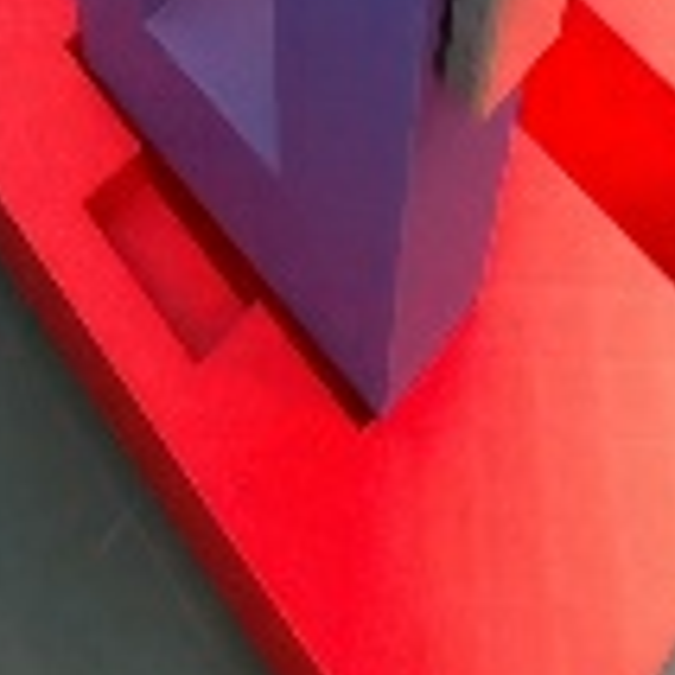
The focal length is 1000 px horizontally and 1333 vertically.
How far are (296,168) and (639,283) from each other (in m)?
0.083

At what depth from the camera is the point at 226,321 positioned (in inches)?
9.72

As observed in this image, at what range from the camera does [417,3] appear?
0.130 m

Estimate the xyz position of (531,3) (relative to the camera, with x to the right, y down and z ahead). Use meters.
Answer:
(0.026, -0.033, 0.129)

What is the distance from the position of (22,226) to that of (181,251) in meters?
0.044

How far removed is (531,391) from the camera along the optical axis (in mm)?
209

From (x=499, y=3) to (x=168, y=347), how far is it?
0.110m

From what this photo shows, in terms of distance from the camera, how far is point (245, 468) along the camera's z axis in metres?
0.202

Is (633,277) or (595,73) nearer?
(633,277)

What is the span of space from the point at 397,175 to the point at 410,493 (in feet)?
0.203

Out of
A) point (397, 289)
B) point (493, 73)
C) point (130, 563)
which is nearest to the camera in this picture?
point (493, 73)

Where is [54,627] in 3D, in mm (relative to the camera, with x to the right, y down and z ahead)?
(-67, 51, 243)

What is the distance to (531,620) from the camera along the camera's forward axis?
193mm

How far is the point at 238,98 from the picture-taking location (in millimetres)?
199

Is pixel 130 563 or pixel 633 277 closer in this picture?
pixel 633 277

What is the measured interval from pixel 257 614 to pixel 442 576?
0.135ft

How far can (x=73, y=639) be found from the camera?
0.243m

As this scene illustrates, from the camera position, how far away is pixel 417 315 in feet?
0.627

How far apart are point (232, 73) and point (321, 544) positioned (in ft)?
0.238

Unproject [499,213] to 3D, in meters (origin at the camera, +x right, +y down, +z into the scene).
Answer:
(0.036, -0.021, 0.224)

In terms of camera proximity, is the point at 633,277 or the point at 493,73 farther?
the point at 633,277

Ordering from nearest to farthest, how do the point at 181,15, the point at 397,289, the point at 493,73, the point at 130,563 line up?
the point at 493,73 → the point at 397,289 → the point at 181,15 → the point at 130,563

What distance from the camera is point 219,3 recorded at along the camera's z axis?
20.9 centimetres
